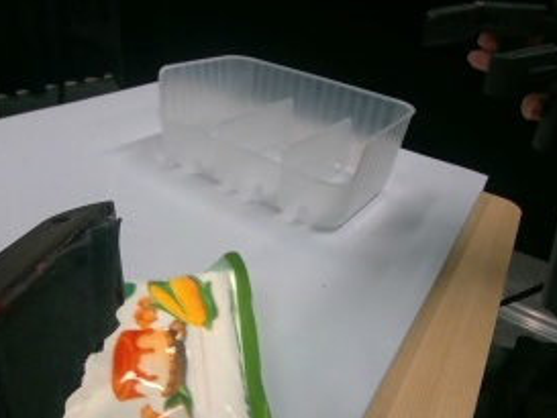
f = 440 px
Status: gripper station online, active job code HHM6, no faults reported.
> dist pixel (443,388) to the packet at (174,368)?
17.9 centimetres
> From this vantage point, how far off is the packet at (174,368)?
20.6 centimetres
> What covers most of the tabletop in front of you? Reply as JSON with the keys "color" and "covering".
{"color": "white", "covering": "sheet"}
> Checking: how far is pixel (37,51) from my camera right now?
224.6 centimetres
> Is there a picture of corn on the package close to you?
Yes, there is.
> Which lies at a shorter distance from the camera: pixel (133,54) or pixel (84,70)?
pixel (133,54)
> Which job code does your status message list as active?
The active job code is HHM6.
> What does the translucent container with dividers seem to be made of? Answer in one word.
Plastic
